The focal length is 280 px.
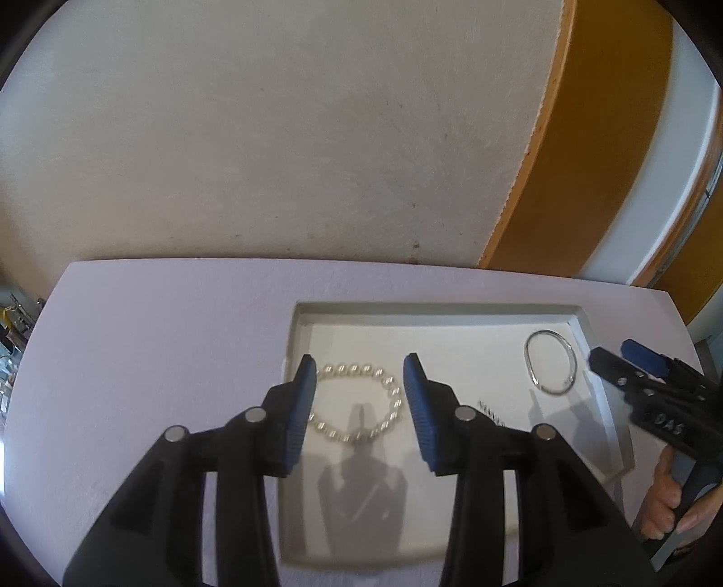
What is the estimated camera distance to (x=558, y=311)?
23.8 cm

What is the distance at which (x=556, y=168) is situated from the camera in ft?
0.629

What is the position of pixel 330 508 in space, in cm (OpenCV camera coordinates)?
(-1.9, 13.7, 13.9)

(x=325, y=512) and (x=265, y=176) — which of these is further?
(x=265, y=176)

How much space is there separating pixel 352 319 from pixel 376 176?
128 mm

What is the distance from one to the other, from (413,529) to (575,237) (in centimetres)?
33.8

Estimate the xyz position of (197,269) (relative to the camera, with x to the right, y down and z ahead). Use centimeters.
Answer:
(-17.5, -2.8, 26.1)

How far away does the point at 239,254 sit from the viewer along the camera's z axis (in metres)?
0.297

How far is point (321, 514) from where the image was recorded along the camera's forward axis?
136 millimetres

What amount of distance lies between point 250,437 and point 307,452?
0.117m

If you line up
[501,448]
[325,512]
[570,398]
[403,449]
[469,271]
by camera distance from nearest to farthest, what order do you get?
1. [501,448]
2. [325,512]
3. [403,449]
4. [570,398]
5. [469,271]

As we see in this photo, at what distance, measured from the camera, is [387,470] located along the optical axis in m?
0.159

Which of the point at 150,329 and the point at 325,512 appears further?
the point at 150,329

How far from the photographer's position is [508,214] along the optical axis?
0.244 metres

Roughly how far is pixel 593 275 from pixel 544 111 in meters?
0.286

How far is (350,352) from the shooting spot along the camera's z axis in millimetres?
216

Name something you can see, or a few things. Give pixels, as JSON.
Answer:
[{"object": "pearl bracelet", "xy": [361, 401]}]

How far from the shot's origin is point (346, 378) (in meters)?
0.201
